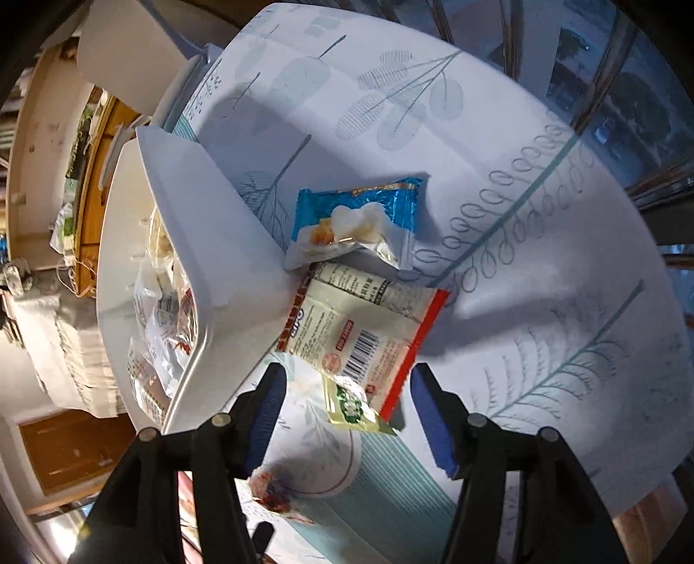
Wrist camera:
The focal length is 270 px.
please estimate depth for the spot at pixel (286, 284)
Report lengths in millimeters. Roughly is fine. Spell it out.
one hundred forty-eight millimetres
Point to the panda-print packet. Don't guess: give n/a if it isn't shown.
n/a
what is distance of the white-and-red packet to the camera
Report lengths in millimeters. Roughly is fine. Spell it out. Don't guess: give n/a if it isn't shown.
one hundred twenty-seven millimetres
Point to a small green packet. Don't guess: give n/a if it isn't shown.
(351, 408)
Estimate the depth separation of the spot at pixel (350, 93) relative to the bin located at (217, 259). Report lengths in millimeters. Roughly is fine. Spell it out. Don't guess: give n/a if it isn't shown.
twenty-five millimetres
